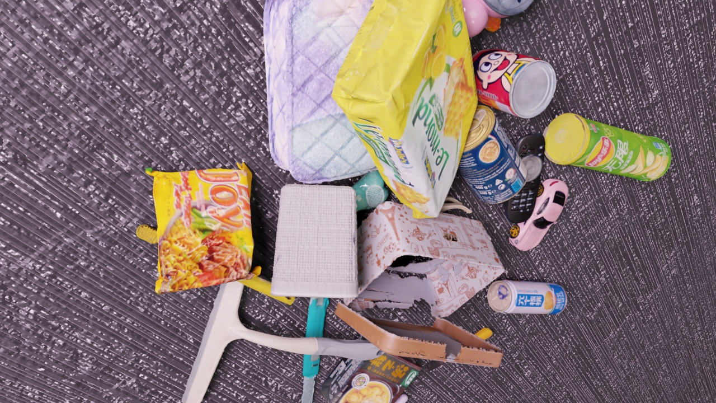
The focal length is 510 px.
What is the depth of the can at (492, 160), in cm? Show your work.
Edges: (476, 107), (524, 184)
Actual size across the line of sight ≈ 11.6 cm
Size in pixels = √((524 − 476)² + (184 − 107)²) = 91 px
Distance from the camera = focal length × actual size ÷ size in pixels = 510 × 11.6 ÷ 91 = 65.0 cm
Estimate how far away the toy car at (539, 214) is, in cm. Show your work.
Edges: (563, 181), (517, 248)
Actual size across the line of sight ≈ 12.4 cm
Size in pixels = √((563 − 517)² + (248 − 181)²) = 81 px
Distance from the camera = focal length × actual size ÷ size in pixels = 510 × 12.4 ÷ 81 = 78.1 cm
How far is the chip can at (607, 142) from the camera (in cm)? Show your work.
Edges: (543, 133), (671, 158)
Actual size across the line of sight ≈ 19.3 cm
Size in pixels = √((671 − 543)² + (158 − 133)²) = 130 px
Distance from the camera = focal length × actual size ÷ size in pixels = 510 × 19.3 ÷ 130 = 75.7 cm
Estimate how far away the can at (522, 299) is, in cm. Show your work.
Edges: (487, 296), (567, 297)
Actual size across the line of sight ≈ 13.0 cm
Size in pixels = √((567 − 487)² + (297 − 296)²) = 80 px
Distance from the camera = focal length × actual size ÷ size in pixels = 510 × 13.0 ÷ 80 = 82.9 cm
